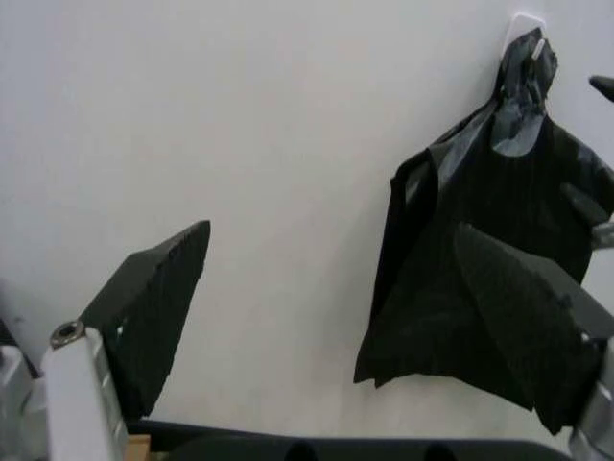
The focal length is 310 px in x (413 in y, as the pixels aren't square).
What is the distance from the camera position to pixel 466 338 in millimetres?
515

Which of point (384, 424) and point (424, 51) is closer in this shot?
point (424, 51)

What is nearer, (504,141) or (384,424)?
(504,141)

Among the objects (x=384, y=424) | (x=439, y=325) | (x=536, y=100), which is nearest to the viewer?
(x=536, y=100)

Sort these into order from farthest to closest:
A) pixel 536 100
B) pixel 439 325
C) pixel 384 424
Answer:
pixel 384 424 > pixel 439 325 > pixel 536 100

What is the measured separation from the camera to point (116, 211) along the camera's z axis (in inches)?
18.66

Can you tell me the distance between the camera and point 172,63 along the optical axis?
0.426m

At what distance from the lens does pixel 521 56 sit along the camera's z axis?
41.7 centimetres

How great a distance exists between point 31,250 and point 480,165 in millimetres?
690

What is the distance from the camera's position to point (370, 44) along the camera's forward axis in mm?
433

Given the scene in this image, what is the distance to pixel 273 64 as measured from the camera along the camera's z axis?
43.3cm

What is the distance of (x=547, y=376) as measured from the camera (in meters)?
0.079

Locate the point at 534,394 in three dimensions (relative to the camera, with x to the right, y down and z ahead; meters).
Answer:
(0.063, 0.033, 0.085)

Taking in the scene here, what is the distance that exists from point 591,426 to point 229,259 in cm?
47.0

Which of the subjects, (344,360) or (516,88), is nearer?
(516,88)

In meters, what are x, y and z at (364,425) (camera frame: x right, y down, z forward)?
(0.112, 0.278, 0.598)

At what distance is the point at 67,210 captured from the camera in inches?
18.50

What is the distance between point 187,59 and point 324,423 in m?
0.521

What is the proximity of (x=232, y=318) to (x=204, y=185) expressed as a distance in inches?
6.89

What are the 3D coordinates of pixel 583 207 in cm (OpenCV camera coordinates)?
(38.8, -2.7, 43.1)

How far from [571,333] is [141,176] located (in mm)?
504

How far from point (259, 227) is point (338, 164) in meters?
0.142

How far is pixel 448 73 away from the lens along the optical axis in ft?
1.466
